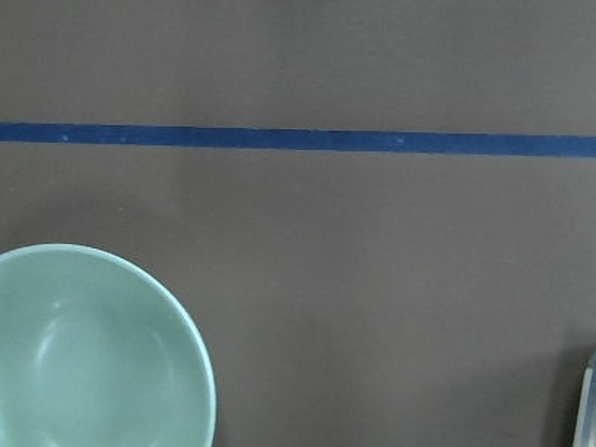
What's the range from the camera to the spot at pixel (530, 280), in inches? 12.7 inches
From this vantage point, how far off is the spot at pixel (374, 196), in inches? 13.1 inches
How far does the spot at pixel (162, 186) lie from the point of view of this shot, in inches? 13.6 inches
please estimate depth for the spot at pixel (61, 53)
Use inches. 13.9 inches
